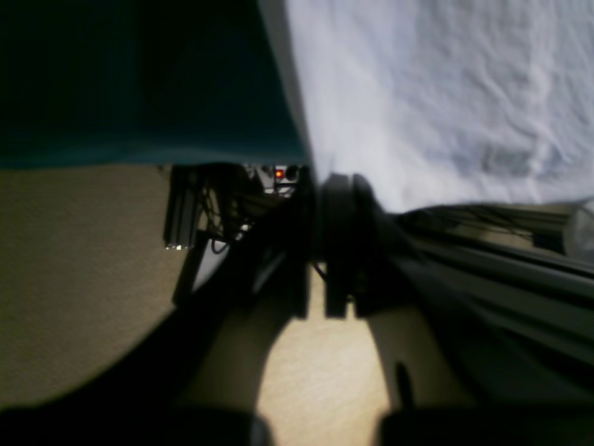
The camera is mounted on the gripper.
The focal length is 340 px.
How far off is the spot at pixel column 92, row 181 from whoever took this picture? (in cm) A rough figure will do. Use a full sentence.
The spot at pixel column 92, row 181 lies at roughly 80 cm from the camera.
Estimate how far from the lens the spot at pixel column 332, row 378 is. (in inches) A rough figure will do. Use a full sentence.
In camera coordinates, the spot at pixel column 332, row 378 has a depth of 45 in.
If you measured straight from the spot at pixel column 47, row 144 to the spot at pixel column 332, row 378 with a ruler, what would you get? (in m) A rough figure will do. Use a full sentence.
The distance separating the spot at pixel column 47, row 144 and the spot at pixel column 332, row 378 is roughly 1.18 m.
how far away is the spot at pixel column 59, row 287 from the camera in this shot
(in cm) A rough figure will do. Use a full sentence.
Measured from the camera, the spot at pixel column 59, row 287 is 79 cm away.
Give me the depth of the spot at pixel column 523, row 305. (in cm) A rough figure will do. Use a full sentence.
Along the camera's viewing axis, the spot at pixel column 523, row 305 is 25 cm out.
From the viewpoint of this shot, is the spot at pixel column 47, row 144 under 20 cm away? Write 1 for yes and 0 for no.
1
